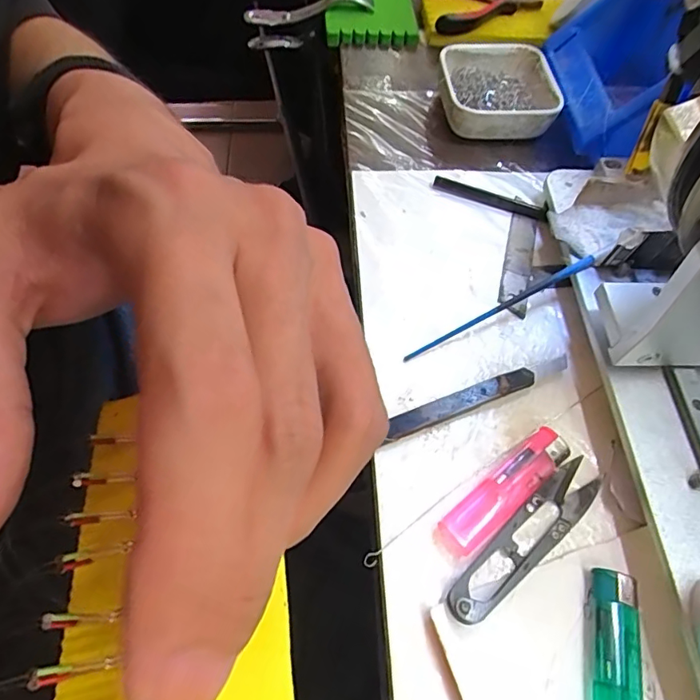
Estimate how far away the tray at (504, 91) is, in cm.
38.3
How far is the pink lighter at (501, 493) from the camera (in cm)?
24.7
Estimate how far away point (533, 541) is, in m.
0.228
